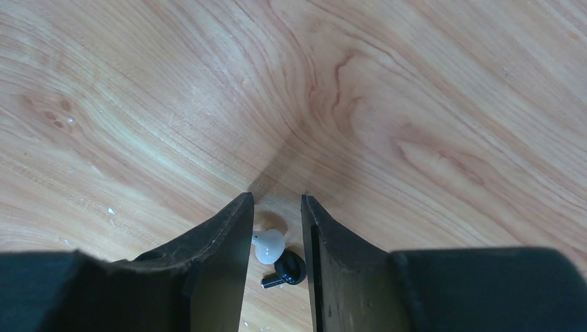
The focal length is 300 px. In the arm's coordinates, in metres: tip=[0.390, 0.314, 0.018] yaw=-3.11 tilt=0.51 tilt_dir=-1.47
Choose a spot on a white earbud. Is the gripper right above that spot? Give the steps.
White earbud: pixel (268, 241)
Where the gripper would land: (279, 197)
Gap right in the picture: about -0.006 m
Gap up in the picture: about -0.022 m
Picture right, in the arm's axes = (cos(yaw), sin(yaw)) = (cos(-3.11), sin(-3.11)) = (-1.000, -0.032)
Picture up, in the arm's axes = (-sin(yaw), cos(yaw)) = (0.032, -1.000)
Move = gap right * picture right + gap up * picture up = -0.006 * (-1.000, -0.032) + (-0.022) * (0.032, -1.000) = (0.005, 0.022) m
New position = tip + move = (0.390, 0.314) + (0.005, 0.022) = (0.395, 0.336) m
Length of the move = sqrt(0.005^2 + 0.022^2) = 0.023 m
Lined up (within 0.02 m)? 0.023 >= 0.02, so no
